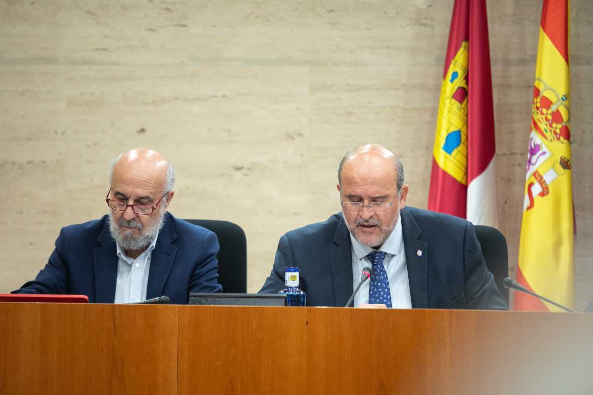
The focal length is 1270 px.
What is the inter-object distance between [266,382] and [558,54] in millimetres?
4627

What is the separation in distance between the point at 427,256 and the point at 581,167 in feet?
9.95

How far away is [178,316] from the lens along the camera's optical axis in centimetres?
325

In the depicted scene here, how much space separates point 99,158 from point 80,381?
203 inches

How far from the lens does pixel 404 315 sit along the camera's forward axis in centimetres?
318

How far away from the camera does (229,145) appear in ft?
27.1

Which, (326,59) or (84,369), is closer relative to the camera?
(84,369)

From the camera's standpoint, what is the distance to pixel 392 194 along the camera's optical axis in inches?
208

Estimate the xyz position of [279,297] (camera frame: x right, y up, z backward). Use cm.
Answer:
(-5, -30, -384)

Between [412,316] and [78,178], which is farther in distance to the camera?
[78,178]

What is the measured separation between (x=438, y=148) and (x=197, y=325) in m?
4.64

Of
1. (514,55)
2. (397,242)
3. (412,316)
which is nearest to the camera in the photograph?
(412,316)

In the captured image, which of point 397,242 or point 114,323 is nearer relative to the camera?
point 114,323

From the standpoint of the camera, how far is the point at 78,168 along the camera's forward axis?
827 centimetres

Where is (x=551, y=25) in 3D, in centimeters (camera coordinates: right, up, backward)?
(148, 100, -737)

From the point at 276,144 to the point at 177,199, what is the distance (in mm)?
736

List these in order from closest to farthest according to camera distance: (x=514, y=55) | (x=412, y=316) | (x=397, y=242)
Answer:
(x=412, y=316) < (x=397, y=242) < (x=514, y=55)

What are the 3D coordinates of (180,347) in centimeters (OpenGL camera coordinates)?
(-30, -38, -322)

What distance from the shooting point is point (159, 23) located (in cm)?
830

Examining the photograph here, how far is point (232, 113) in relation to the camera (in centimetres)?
827

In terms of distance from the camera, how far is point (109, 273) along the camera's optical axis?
557cm

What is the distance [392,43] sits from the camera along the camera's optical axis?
27.2 feet

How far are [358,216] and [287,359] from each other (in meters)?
2.10
